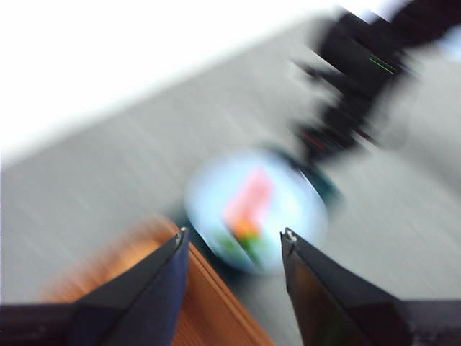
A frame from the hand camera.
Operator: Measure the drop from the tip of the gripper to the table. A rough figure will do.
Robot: Approx. 33 cm.
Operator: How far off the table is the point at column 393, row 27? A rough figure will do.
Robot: Approx. 28 cm.
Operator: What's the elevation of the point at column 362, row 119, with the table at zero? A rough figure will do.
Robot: Approx. 17 cm.
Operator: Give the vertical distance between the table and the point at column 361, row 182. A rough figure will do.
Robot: Approx. 0 cm.
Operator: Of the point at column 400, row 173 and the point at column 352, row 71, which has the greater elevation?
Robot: The point at column 352, row 71.
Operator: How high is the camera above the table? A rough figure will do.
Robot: Approx. 45 cm.
